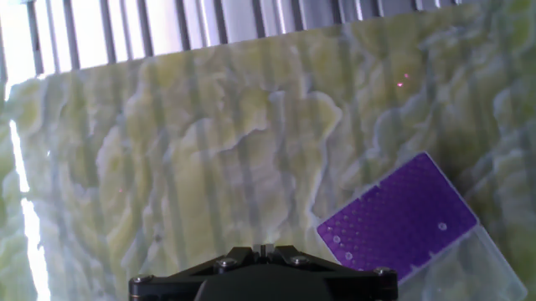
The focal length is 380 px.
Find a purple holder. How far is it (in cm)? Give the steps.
Pixel: (410, 216)
Endpoints: (370, 189), (425, 264)
Apparent size = sqrt((425 - 370)^2 + (264 - 189)^2) = 93 px
Physical size ≈ 8.0 cm
Distance from the camera = focal length * physical size / apparent size = 380 * 8.0 / 93 = 32.7 cm
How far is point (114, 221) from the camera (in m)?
0.390
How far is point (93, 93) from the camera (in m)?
0.396
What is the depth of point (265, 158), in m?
0.386
